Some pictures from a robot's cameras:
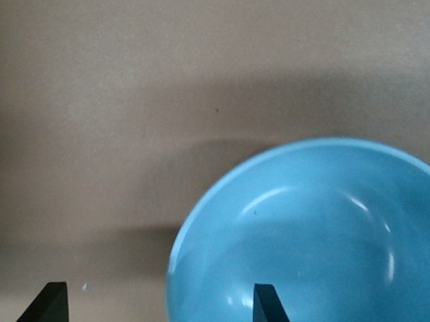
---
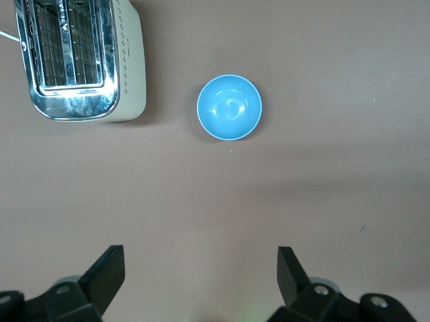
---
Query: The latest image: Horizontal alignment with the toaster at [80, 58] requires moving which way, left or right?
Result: left
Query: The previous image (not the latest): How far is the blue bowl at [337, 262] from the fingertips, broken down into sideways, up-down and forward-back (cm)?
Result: right by 8.9 centimeters; up by 0.7 centimeters; forward by 4.4 centimeters
